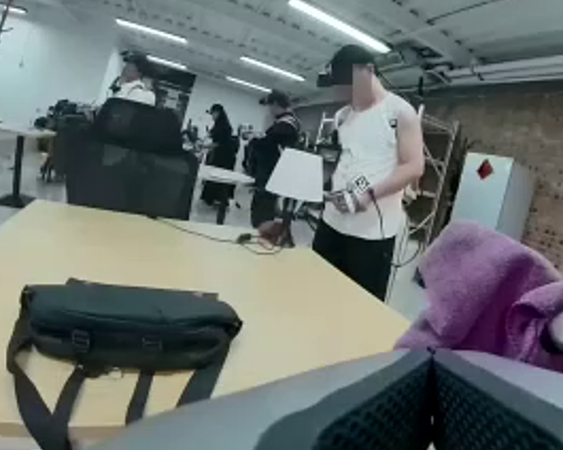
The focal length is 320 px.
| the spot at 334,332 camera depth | 70 cm |
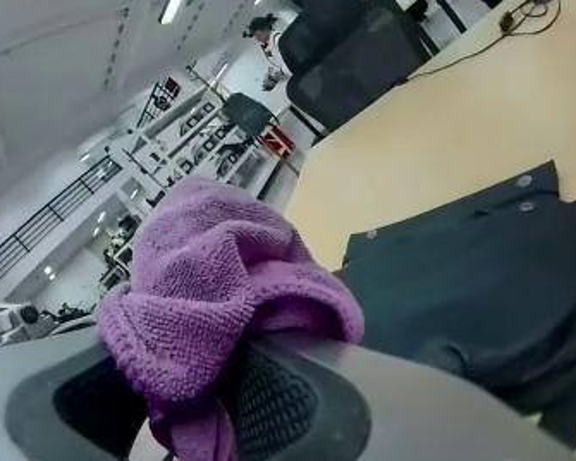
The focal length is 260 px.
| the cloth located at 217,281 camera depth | 8 cm |
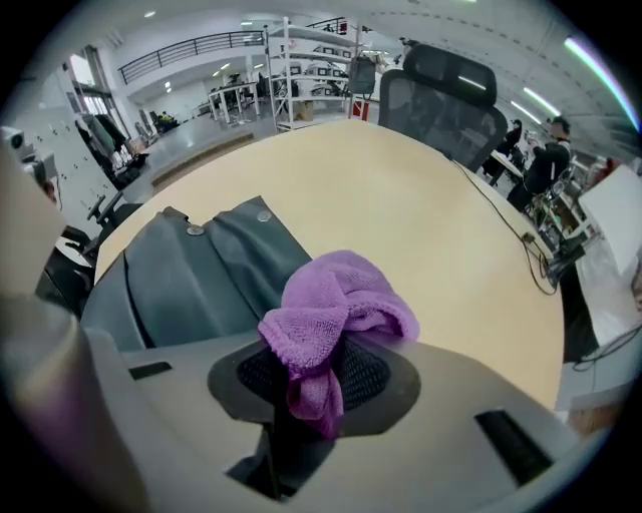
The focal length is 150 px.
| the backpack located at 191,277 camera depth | 11 cm |
